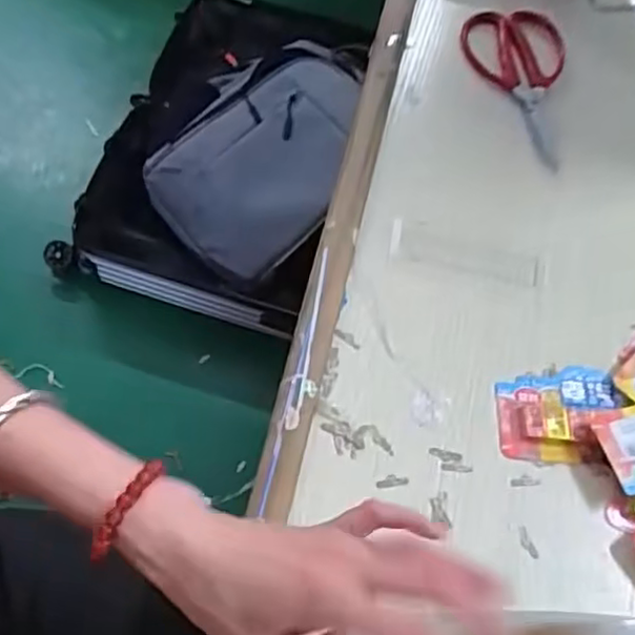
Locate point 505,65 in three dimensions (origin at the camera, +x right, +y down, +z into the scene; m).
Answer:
(0.171, -0.228, 0.712)

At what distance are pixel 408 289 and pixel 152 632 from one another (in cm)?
33.2

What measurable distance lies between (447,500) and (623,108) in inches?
18.38

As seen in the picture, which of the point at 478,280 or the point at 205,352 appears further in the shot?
the point at 205,352

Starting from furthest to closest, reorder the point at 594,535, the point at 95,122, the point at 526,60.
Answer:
1. the point at 95,122
2. the point at 526,60
3. the point at 594,535

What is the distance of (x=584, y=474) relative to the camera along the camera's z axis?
0.505m

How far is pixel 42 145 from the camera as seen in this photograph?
1.440 m

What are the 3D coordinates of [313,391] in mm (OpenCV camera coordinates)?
(-4, 56, 495)

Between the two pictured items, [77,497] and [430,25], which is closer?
[77,497]

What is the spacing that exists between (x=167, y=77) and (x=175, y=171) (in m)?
0.325

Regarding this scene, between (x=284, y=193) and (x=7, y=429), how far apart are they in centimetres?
97.2

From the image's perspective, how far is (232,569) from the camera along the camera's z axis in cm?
28.7

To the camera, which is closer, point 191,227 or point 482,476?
point 482,476

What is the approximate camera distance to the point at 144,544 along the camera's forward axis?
0.977 feet

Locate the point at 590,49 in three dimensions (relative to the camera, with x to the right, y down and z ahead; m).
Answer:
(0.271, -0.261, 0.782)

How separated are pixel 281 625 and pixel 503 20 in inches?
24.89

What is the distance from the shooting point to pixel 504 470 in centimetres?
50.0

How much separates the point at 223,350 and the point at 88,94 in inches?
26.65

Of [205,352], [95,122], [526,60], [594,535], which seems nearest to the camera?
[594,535]

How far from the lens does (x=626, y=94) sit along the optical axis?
2.469 ft

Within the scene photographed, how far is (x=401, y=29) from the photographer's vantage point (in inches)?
27.14

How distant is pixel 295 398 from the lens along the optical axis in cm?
48.1

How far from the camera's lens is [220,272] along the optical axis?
1232 mm
